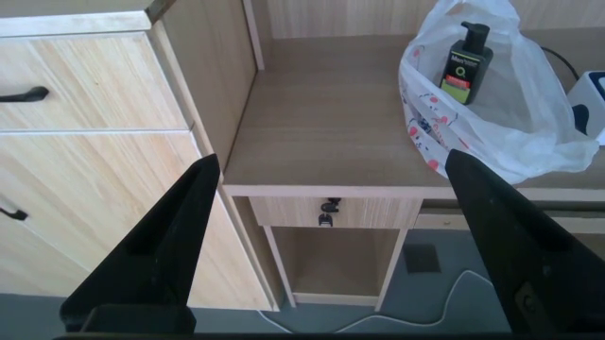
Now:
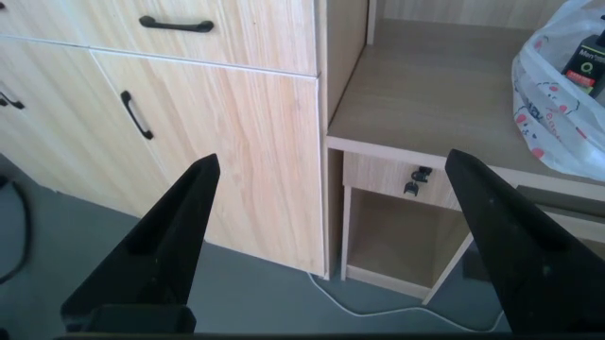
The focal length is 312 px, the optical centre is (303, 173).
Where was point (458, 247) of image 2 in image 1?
[391, 255]
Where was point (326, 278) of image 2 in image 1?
[276, 309]
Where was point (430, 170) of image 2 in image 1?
[338, 199]
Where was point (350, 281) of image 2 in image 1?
[301, 306]
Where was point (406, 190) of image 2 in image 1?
[321, 221]
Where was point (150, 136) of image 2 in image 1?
[23, 216]
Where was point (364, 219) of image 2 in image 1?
[302, 240]
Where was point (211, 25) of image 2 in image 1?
[44, 91]
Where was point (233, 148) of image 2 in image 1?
[128, 211]
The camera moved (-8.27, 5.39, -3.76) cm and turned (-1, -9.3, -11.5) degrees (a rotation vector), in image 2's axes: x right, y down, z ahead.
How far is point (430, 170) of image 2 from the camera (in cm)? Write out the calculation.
In image 1: (338, 199)
Lens distortion: small
With the camera's turn undone = (338, 199) rotated by (1, 9.3, 11.5) degrees = (385, 206)
Parallax in x = 385 - 430 = -45 px
Pixels from centre = 385 - 303 = 82 px
Depth = (focal length · move right - pixels from centre · move ahead) / parallax = (312 · (-8.27) - 82 · (-3.76)) / (-45) = (-2580.24 - (-308.32)) / (-45) = -2271.92 / (-45) = 50.5 cm
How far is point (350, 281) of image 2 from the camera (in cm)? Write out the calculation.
In image 1: (301, 306)
Lens distortion: small
With the camera's turn undone = (301, 306) rotated by (1, 9.3, 11.5) degrees = (325, 302)
Parallax in x = 325 - 350 = -25 px
Pixels from centre = 325 - 303 = 22 px
Depth = (focal length · move right - pixels from centre · move ahead) / parallax = (312 · (-8.27) - 22 · (-3.76)) / (-25) = (-2580.24 - (-82.72)) / (-25) = -2497.52 / (-25) = 99.9 cm
